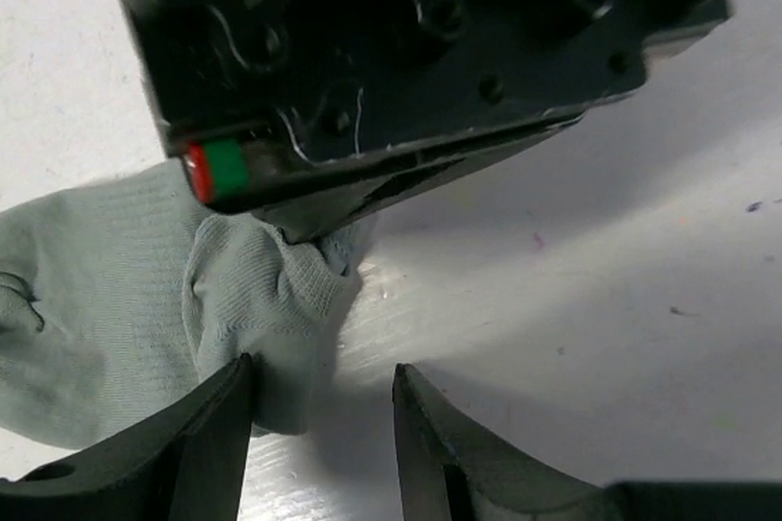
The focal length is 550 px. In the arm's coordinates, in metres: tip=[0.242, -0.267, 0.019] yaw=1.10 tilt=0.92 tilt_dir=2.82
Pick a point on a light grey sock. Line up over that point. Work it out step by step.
Light grey sock: at (65, 318)
Spot straight below the gripper: (323, 372)
Error right in the image ~ -0.082 m
Error up in the image ~ 0.014 m
Image right, in the arm's axes = (cos(yaw), sin(yaw)) = (cos(1.10), sin(1.10)) = (0.454, 0.891)
Image up, in the arm's axes = (-sin(yaw), cos(yaw)) = (-0.891, 0.454)
Move = error right * image right + error up * image up = -0.082 * (0.454, 0.891) + 0.014 * (-0.891, 0.454) = (-0.050, -0.067) m
Goal = tip + move = (0.242, -0.267) + (-0.050, -0.067) = (0.192, -0.334) m
Length of the move = sqrt((-0.050)**2 + (-0.067)**2) = 0.084 m
Already lined up (within 0.02 m)? 0.084 >= 0.02, so no
